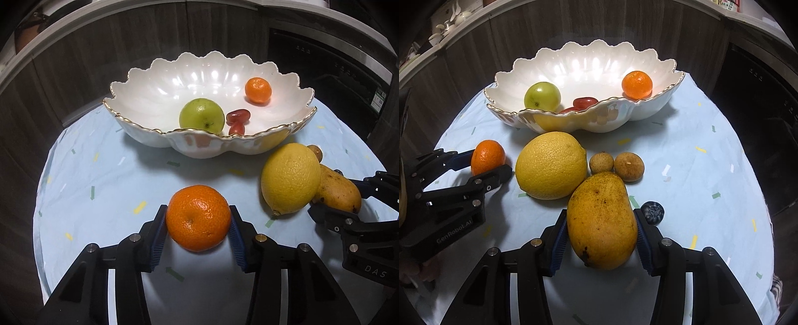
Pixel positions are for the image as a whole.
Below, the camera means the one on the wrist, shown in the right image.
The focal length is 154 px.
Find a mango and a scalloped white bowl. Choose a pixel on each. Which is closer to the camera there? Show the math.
Mango: pixel (602, 220), depth ≈ 8.8 cm
Scalloped white bowl: pixel (623, 115), depth ≈ 12.1 cm
Comparison: 8.8 < 12.1
Closer to the camera: mango
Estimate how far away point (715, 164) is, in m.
0.144
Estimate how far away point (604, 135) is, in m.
0.169
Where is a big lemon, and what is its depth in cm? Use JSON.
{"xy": [551, 165], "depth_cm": 9.7}
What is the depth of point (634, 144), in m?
0.161
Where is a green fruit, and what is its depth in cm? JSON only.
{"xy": [542, 96], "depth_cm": 15.6}
